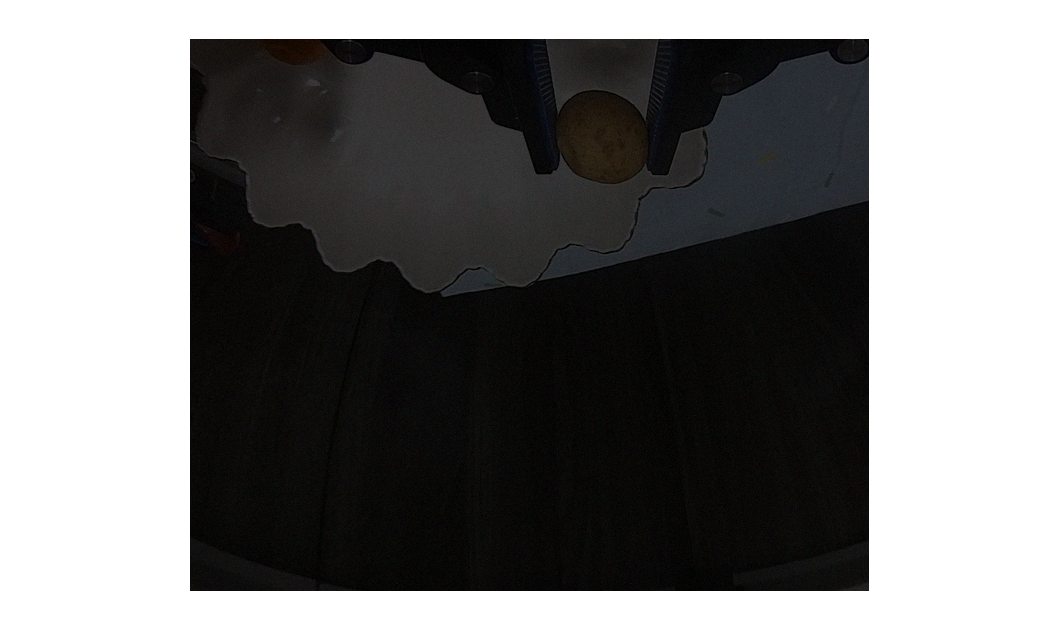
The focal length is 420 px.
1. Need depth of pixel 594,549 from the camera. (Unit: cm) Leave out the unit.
35.3
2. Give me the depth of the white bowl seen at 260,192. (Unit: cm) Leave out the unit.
21.3
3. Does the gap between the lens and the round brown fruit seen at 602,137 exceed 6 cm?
yep
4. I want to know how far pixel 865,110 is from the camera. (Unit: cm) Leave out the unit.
19.6
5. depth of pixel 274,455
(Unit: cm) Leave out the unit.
25.9
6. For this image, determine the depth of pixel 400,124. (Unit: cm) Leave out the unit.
23.7
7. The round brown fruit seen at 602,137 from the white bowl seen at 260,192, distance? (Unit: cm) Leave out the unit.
22.1
